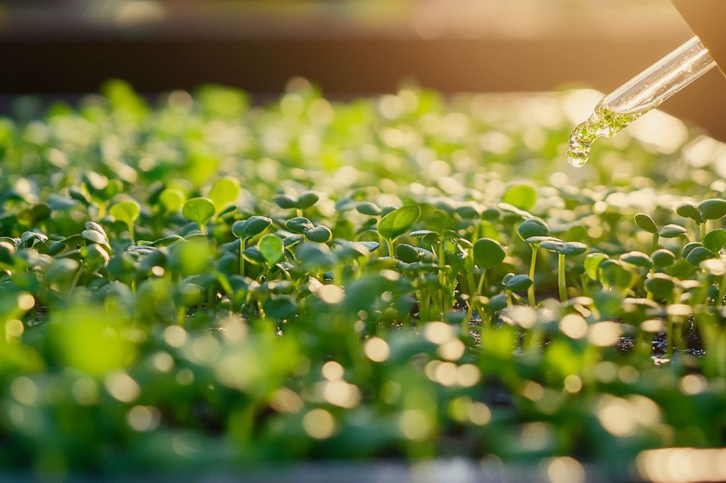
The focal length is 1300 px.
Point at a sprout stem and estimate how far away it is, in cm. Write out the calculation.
Pixel: (531, 276)
Edges: (531, 307), (533, 245)
Size in pixels = √((533 − 531)² + (307 − 245)²) = 62 px
Actual size ≈ 1.2 cm
Depth = focal length × actual size / size in pixels = 1300 × 1.2 / 62 = 25.2 cm
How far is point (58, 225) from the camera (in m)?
0.288
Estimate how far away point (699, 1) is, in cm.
24.5
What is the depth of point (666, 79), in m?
0.261
